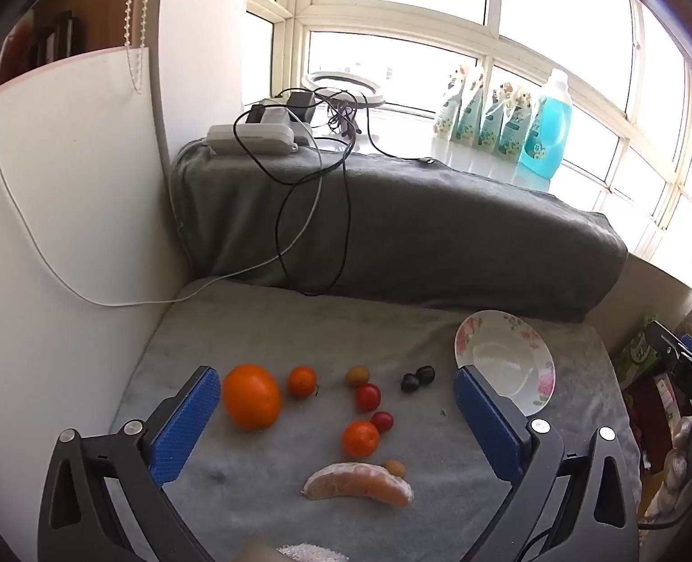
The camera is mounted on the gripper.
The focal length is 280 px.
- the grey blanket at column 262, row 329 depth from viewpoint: 37.2 cm.
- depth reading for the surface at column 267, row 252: 41.5 cm.
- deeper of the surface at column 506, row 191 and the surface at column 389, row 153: The surface at column 389, row 153.
